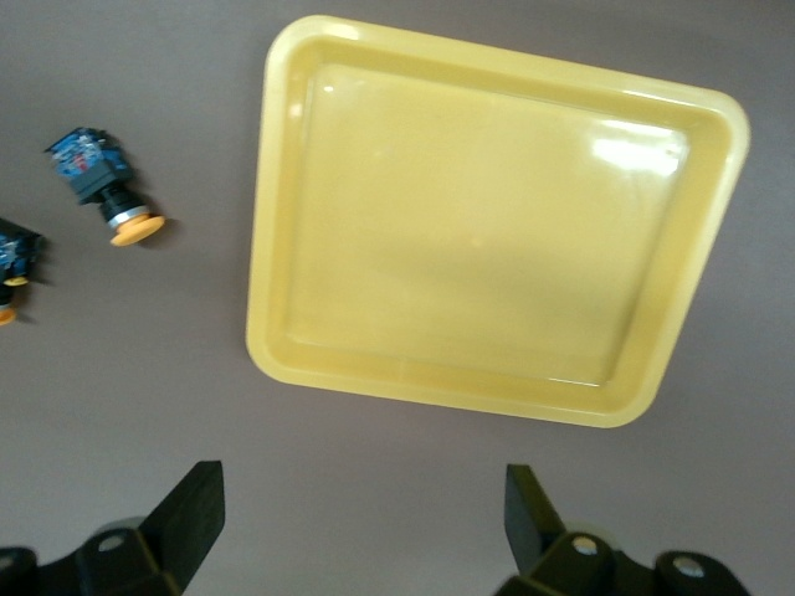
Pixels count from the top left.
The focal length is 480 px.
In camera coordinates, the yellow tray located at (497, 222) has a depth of 374 millimeters.
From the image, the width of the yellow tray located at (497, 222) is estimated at 335 millimeters.
